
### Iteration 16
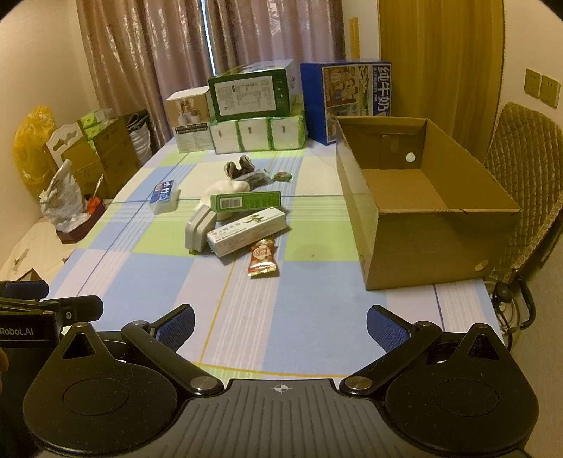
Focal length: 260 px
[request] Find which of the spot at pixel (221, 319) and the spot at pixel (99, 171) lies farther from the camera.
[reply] the spot at pixel (99, 171)

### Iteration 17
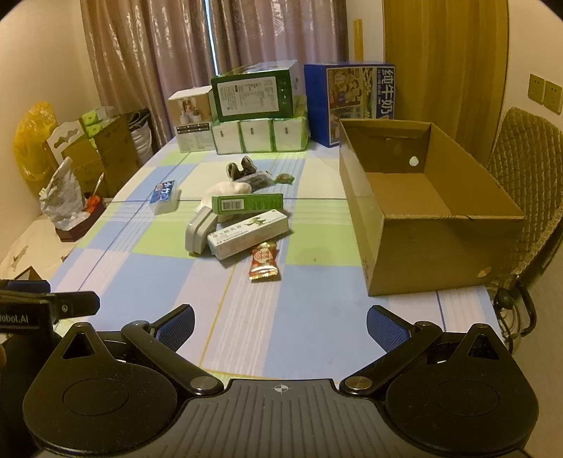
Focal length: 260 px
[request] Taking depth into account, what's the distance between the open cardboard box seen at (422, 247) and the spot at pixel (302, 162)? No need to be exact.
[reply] 42 cm
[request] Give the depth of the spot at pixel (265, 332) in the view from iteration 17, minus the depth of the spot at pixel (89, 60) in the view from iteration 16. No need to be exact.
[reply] -91 cm
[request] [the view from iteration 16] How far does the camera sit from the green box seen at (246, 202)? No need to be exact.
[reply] 44 cm

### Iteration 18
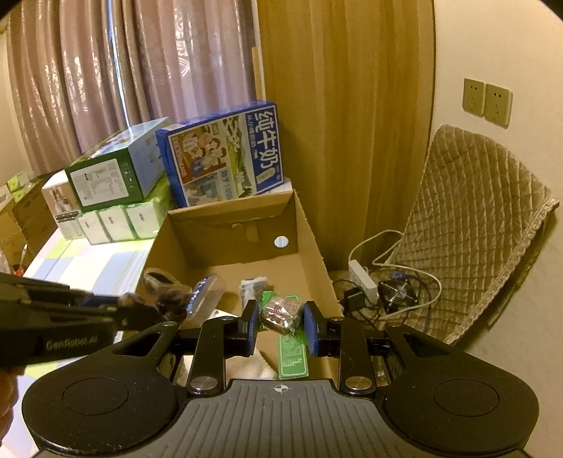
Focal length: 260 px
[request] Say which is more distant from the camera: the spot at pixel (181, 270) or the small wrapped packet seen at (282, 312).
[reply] the spot at pixel (181, 270)
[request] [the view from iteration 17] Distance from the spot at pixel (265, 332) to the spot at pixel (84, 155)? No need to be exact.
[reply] 135 cm
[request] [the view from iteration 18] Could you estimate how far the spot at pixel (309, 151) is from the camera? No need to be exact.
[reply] 71 cm
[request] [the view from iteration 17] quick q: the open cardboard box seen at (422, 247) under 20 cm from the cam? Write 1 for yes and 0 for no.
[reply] 0
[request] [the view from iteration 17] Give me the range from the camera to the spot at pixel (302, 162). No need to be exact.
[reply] 62 cm
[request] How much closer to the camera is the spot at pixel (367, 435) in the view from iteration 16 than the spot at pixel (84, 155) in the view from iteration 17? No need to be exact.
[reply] 99 cm
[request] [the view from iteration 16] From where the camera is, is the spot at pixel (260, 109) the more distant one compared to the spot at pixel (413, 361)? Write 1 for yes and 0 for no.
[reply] 1
